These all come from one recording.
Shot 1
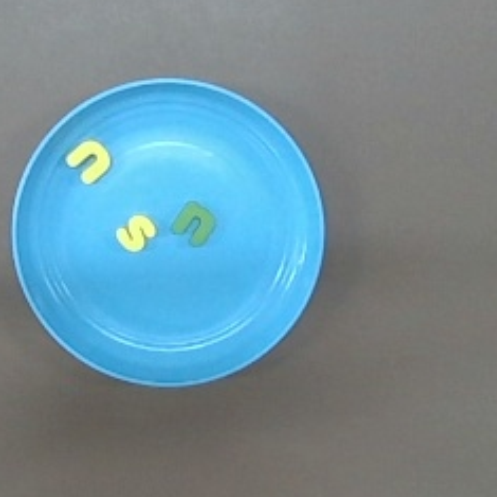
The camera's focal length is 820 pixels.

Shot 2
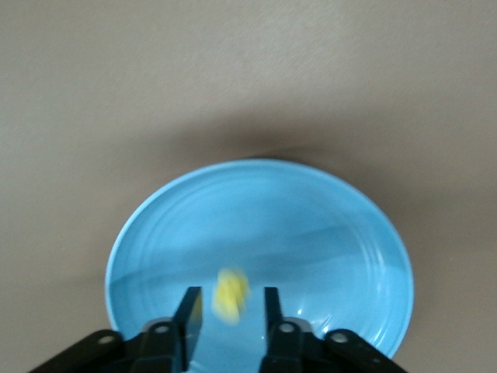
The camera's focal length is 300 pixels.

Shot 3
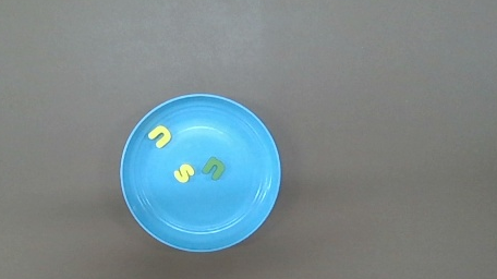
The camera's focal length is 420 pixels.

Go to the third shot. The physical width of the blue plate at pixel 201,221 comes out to 19.7 cm.
